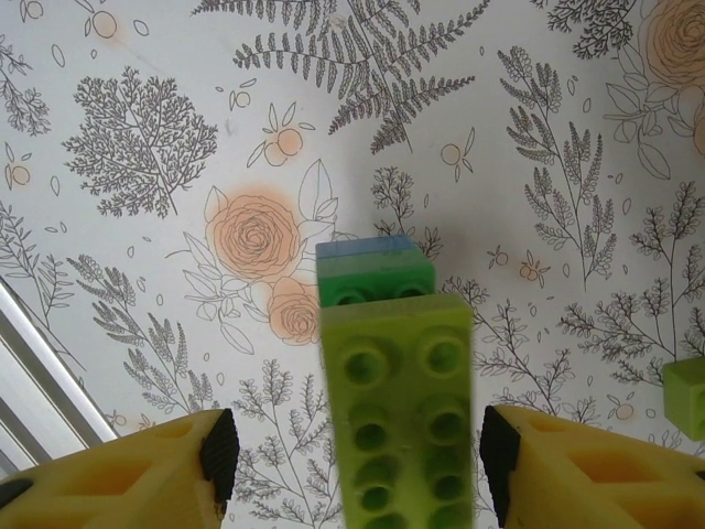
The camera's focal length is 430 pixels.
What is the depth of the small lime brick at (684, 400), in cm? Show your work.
Actual size ≈ 3.4 cm
Opposite edges: (684, 360), (684, 432)
Size in the image = 432 - 360 = 72 px
Distance = focal length × actual size / size in the image = 430 × 3.4 / 72 = 20.3 cm
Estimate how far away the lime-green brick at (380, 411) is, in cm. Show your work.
Actual size ≈ 3.1 cm
Opposite edges: (332, 412), (470, 411)
Size in the image = √((470 - 332)² + (412 - 411)²) = 138 px
Distance = focal length × actual size / size in the image = 430 × 3.1 / 138 = 9.7 cm
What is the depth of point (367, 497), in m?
0.101
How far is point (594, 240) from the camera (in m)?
0.191
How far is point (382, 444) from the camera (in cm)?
9.6
